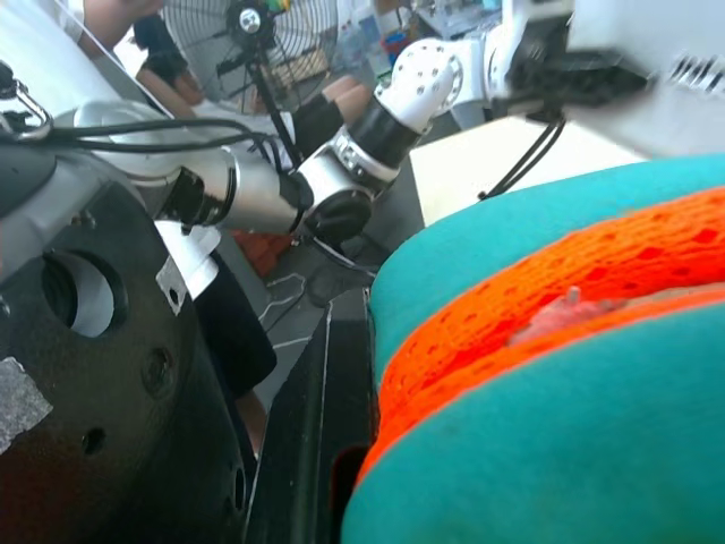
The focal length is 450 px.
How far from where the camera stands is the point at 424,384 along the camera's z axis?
6.7cm

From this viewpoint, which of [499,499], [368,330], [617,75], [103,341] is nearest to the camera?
[499,499]

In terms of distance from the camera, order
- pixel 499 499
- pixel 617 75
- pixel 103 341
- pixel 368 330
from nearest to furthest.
pixel 499 499 → pixel 368 330 → pixel 103 341 → pixel 617 75

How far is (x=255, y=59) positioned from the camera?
110.4cm

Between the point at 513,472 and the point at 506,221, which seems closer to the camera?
the point at 513,472

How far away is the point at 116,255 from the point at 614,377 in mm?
196

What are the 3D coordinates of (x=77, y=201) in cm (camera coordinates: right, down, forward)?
(-11.6, -2.9, 18.4)

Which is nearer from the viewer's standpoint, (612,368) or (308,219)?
(612,368)

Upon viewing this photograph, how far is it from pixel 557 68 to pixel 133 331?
0.280m

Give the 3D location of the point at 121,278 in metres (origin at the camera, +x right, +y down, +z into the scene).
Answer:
(-0.100, 0.003, 0.189)

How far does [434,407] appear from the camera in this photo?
0.058 m

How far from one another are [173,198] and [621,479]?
0.994ft

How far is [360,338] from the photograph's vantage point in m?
0.072

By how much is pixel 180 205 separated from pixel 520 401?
29.7 cm

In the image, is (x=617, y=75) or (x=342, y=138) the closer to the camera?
(x=617, y=75)

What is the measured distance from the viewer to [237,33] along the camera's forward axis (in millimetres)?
1050

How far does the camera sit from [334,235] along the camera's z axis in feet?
1.331

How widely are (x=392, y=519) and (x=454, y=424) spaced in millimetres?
14

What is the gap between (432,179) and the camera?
64.2 cm

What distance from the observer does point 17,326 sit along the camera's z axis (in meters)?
0.142

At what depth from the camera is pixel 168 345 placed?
0.674 ft

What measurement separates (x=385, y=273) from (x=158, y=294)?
15.8cm

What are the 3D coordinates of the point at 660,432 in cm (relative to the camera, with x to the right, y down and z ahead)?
(3.4, 1.8, 4.9)
